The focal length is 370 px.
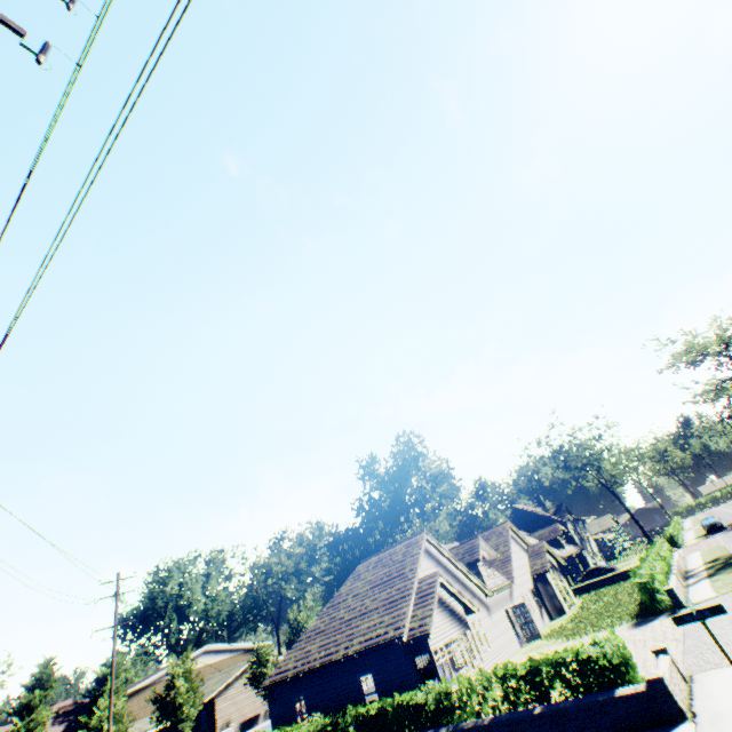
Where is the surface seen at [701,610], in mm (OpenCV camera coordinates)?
(7022, 5108, 7656)

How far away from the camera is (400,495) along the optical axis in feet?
259

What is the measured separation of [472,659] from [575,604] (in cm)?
1832

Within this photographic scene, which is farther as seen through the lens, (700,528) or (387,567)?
(700,528)

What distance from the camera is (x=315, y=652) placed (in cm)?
2017

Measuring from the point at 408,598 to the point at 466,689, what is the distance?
5.97m

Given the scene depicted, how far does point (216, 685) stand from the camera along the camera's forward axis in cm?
4197

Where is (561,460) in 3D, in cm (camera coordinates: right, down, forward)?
(3275, 1585, 6147)

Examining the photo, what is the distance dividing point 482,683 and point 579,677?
316 cm

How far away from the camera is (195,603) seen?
70062mm

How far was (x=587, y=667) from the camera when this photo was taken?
1074 centimetres

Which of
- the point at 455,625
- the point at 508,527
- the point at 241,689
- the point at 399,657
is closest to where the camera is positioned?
the point at 399,657

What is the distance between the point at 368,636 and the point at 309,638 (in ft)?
18.6

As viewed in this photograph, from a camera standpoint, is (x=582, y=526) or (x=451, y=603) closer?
(x=451, y=603)

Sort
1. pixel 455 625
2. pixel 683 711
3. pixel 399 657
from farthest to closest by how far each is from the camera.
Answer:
pixel 455 625 → pixel 399 657 → pixel 683 711

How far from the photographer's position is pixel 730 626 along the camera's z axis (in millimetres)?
13609

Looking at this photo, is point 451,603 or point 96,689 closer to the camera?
point 451,603

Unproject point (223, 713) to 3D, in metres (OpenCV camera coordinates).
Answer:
(-15.59, 38.00, 40.06)

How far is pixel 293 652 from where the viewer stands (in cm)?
2166

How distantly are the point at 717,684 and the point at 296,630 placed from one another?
44189 millimetres

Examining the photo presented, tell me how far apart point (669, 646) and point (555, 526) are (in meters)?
34.7

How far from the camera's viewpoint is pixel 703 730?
324 inches

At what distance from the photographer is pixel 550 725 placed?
10477 millimetres
